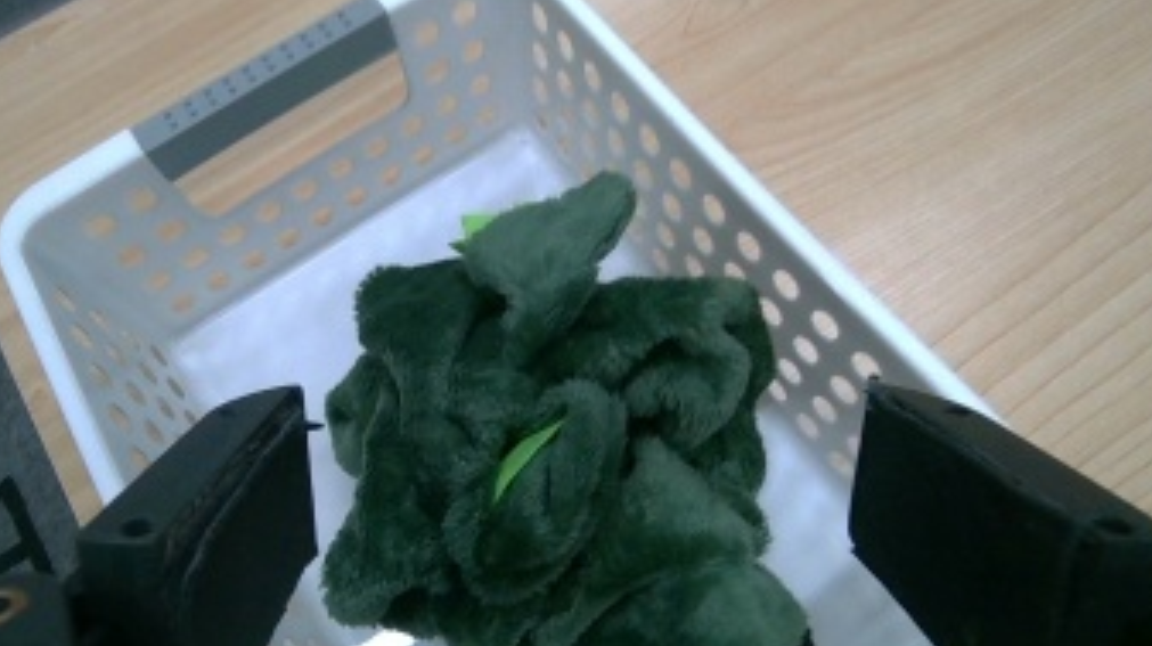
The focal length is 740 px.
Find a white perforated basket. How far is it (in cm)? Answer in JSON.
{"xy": [90, 196], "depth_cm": 20.2}
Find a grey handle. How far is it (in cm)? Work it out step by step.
Location: (268, 87)
Edges: (151, 156), (387, 17)
Span in the image = sqrt((387 - 151)^2 + (156 - 17)^2) = 274 px
Real span: about 7.7 cm
Depth = focal length * real span / span in the image = 740 * 7.7 / 274 = 20.8 cm
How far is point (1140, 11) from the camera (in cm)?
27.6
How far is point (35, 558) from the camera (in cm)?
85.5
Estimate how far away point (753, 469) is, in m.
0.217
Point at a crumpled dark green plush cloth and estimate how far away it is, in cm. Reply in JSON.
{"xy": [558, 466], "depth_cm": 15.4}
